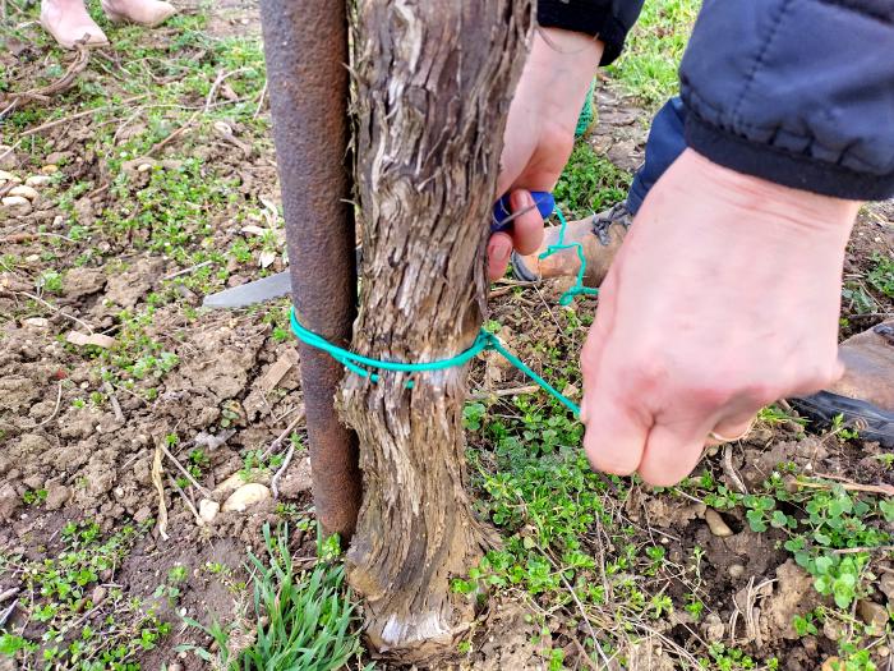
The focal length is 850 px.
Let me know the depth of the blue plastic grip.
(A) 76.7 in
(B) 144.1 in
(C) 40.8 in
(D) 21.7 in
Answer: D
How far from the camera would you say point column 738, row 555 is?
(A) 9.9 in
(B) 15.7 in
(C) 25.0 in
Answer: C
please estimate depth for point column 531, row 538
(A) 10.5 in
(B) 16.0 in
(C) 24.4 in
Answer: C
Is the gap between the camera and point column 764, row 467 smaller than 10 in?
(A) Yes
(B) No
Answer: B
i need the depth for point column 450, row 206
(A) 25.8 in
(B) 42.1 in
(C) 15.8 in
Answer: C
